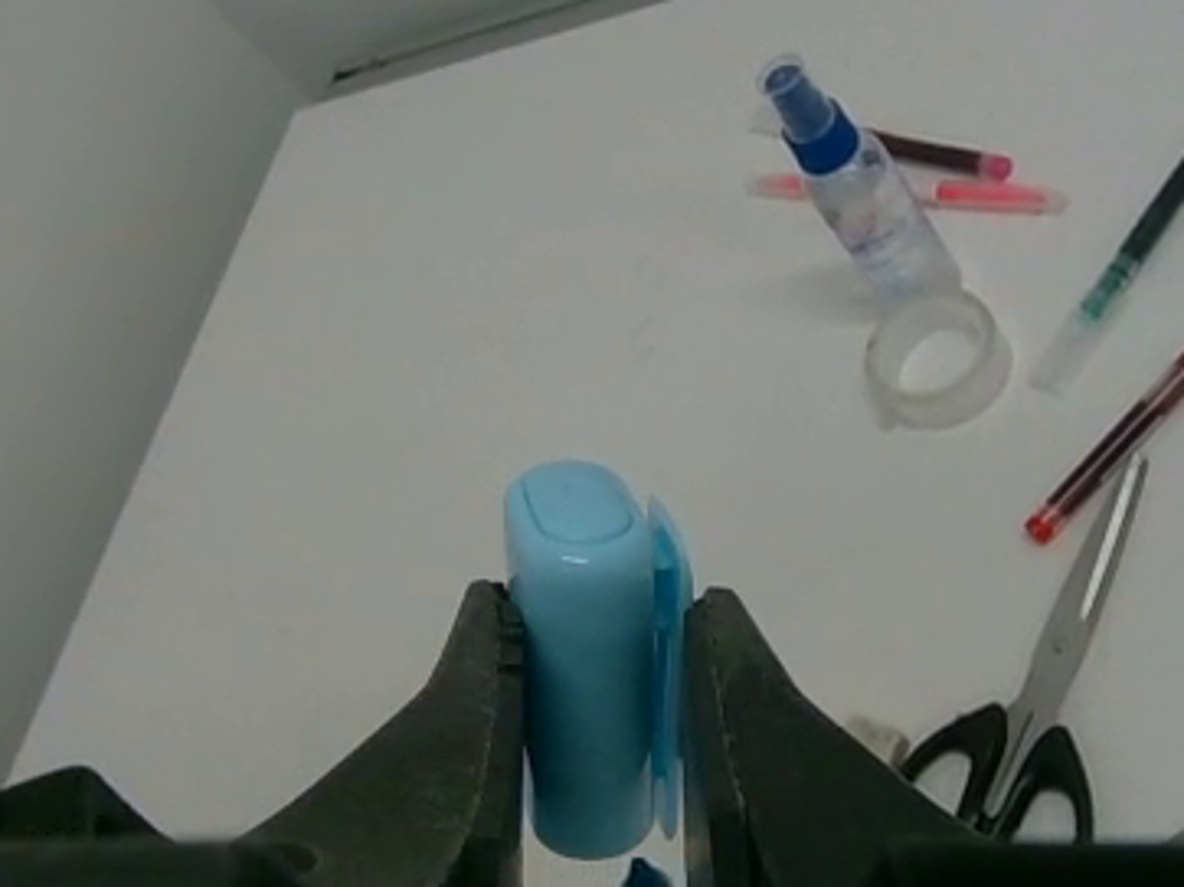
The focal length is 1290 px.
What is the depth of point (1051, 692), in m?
0.399
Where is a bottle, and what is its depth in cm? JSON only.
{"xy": [845, 191], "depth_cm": 44.3}
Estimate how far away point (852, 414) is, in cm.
49.8
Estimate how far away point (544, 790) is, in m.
0.143
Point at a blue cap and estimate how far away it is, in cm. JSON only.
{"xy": [583, 561], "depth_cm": 12.8}
